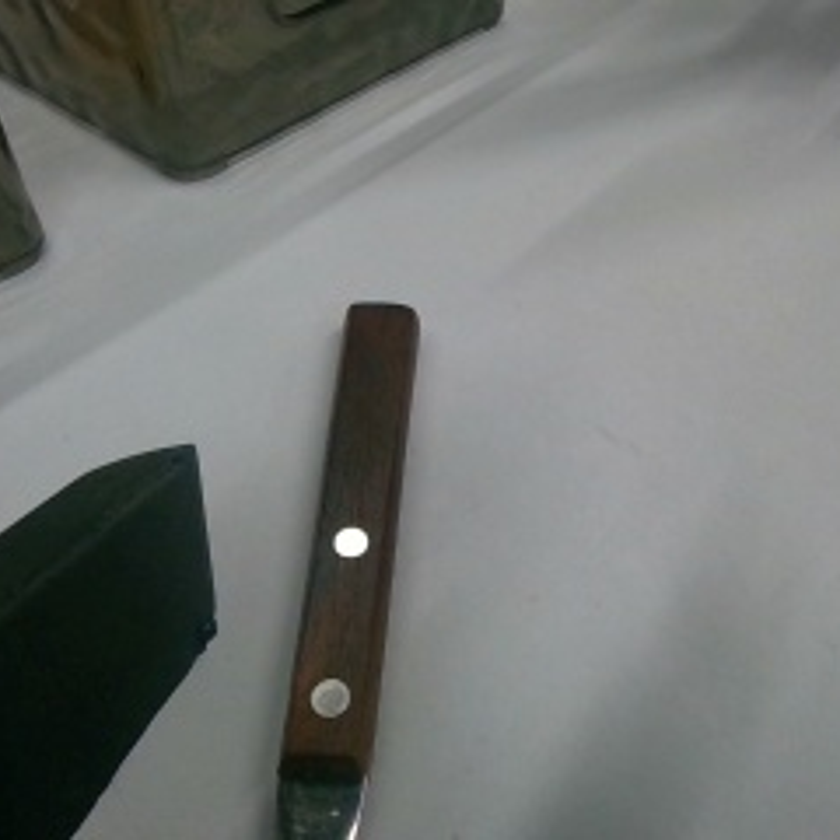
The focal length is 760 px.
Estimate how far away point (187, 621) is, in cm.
8.2
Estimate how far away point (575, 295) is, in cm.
19.4
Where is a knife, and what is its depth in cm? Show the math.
Location: (344, 614)
Endpoints: (308, 567), (391, 579)
Apparent span = √((391 - 308)² + (579 - 567)²) = 84 px
Physical span ≈ 1.4 cm
Distance = focal length · physical span / apparent span = 760 · 1.4 / 84 = 12.7 cm
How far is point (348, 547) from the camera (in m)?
0.132
